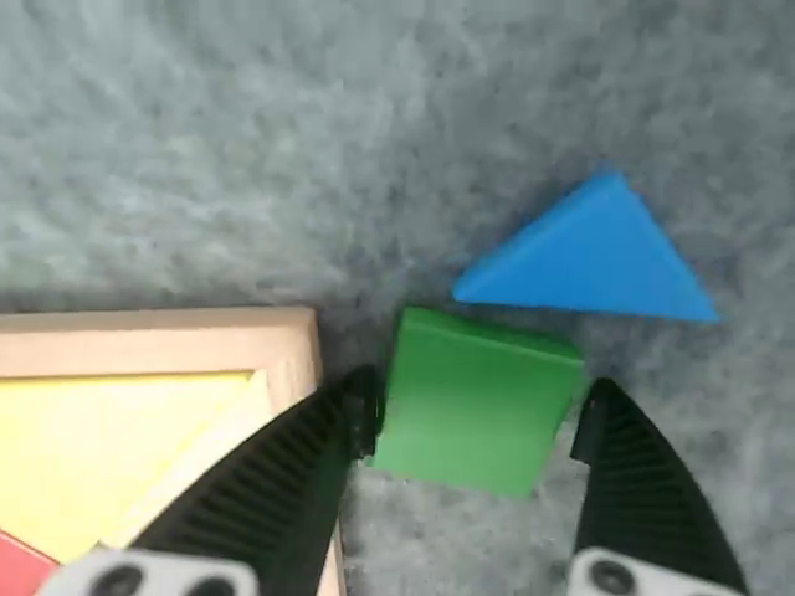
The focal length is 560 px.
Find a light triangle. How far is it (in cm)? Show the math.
Position in the image: (584, 255)
Edges: (584, 310), (595, 175)
Span in the image = sqrt((595 - 584)^2 + (310 - 175)^2) = 135 px
Physical span: about 2.4 cm
Distance = focal length * physical span / span in the image = 560 * 2.4 / 135 = 10.0 cm
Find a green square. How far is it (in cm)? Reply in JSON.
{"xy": [478, 416], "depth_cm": 11.3}
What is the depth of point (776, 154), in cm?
9.8
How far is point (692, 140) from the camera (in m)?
0.10
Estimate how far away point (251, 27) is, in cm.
9.4
